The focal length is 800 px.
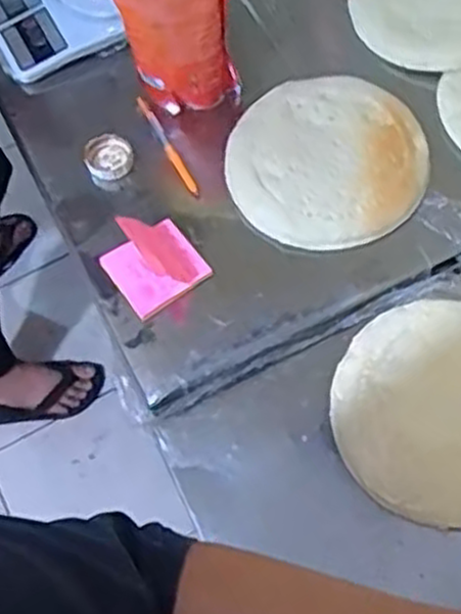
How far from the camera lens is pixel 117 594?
0.330 metres

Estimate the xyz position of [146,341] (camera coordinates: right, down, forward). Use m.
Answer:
(-0.075, 0.032, 0.733)

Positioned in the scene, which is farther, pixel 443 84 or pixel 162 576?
pixel 443 84

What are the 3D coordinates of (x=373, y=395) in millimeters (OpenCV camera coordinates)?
(122, 76, 668)

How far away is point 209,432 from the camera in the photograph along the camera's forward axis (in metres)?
0.704

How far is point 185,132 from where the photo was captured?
2.845ft

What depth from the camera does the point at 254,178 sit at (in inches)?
30.09

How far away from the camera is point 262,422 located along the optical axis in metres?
0.699

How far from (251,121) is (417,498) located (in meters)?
0.404

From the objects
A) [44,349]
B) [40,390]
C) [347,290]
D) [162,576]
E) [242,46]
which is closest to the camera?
[162,576]

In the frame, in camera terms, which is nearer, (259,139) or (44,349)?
(259,139)

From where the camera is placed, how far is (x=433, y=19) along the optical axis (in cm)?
83.9

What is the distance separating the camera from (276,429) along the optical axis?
27.28 inches

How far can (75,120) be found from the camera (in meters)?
0.902

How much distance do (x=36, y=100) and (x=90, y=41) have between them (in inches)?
3.42

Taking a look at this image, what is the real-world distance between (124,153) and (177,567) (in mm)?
535

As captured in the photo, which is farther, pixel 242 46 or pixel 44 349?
pixel 44 349

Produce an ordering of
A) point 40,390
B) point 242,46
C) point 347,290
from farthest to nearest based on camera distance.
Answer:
point 40,390
point 242,46
point 347,290

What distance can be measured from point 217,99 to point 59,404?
78.2 cm

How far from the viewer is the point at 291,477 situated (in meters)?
0.678

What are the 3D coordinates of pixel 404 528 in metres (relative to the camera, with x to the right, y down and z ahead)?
(0.144, 0.184, 0.650)

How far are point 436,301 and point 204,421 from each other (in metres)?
0.237

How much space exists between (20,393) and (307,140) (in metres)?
0.842
